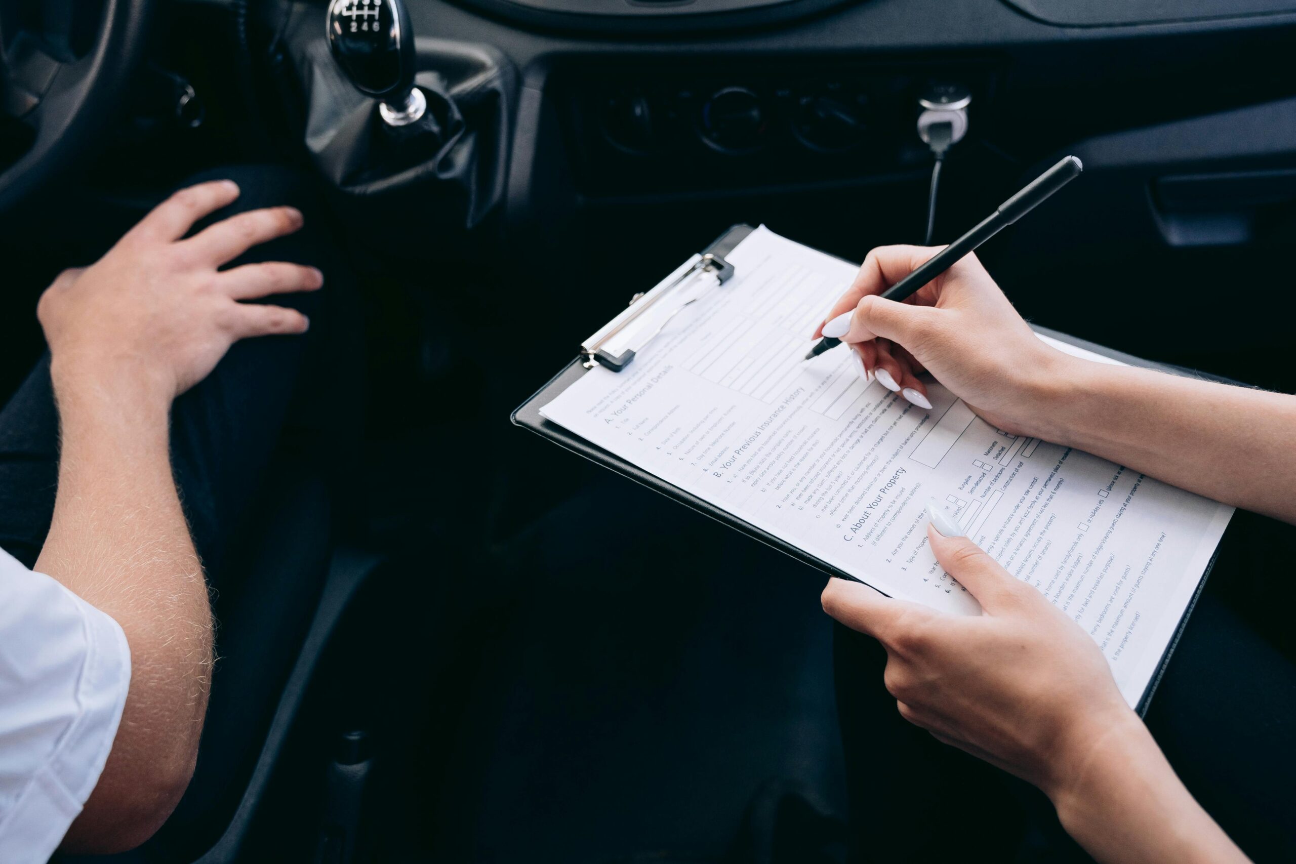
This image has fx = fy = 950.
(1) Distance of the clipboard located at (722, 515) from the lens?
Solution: approx. 0.392 m
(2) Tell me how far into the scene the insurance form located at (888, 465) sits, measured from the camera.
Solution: approx. 0.404 m
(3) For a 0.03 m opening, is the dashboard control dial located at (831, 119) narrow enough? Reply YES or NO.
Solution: NO
